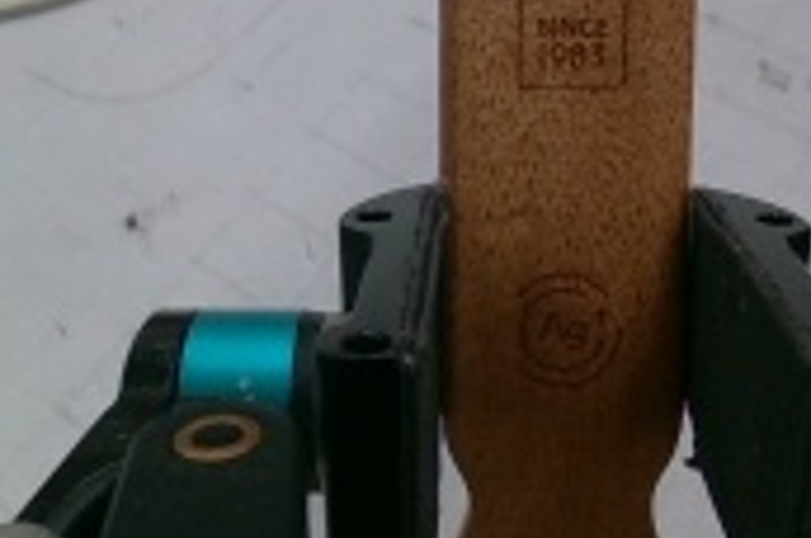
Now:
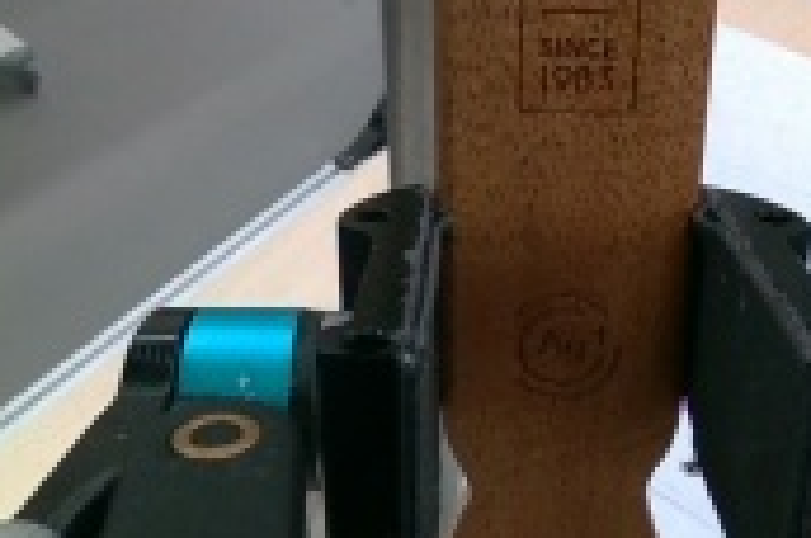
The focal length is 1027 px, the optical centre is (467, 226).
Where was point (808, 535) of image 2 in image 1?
on the gripper
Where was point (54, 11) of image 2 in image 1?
out of view
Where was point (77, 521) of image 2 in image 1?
on the gripper
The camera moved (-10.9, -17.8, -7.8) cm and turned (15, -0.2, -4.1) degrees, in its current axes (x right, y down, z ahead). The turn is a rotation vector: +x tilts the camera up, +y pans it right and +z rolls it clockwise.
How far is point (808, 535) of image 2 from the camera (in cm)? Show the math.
Same point in image 1: it moves with the camera, so can't triangulate
Estimated depth: about 7.4 cm
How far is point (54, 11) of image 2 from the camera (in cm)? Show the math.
Same point in image 1: out of view, so can't triangulate
Estimated depth: about 185.9 cm
